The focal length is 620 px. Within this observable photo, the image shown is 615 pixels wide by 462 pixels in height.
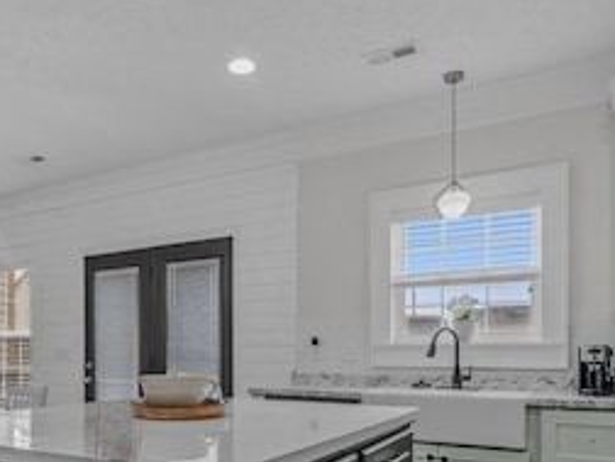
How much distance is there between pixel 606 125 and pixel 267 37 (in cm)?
196

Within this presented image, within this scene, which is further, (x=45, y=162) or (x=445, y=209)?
(x=45, y=162)

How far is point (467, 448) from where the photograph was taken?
3.20 m

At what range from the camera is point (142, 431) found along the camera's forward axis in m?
1.64

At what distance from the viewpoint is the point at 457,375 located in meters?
3.77

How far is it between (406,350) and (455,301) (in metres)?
0.45

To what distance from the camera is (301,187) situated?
4.67 metres

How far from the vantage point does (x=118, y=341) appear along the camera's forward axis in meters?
5.30

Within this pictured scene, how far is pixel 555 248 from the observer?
384cm

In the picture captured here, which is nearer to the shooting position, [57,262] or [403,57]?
[403,57]

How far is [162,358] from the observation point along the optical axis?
5.04 m

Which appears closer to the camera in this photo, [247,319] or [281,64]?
[281,64]

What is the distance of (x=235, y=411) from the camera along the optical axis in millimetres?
2162

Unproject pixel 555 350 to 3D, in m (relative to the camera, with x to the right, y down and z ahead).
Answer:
(1.40, 0.72, 3.73)

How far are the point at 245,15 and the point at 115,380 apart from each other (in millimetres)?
3453

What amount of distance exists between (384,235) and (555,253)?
1.03 metres

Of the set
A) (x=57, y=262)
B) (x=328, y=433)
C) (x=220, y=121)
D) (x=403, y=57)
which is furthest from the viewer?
(x=57, y=262)

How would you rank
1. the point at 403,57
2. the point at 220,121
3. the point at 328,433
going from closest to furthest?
the point at 328,433 → the point at 403,57 → the point at 220,121

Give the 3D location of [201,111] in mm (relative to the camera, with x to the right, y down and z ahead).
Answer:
(-747, -769, 4306)

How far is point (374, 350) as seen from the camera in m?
4.17

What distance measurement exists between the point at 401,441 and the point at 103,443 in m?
1.19

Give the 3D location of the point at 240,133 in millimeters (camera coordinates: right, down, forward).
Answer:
(-536, -685, 4766)

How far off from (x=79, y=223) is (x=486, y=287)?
3.71 metres
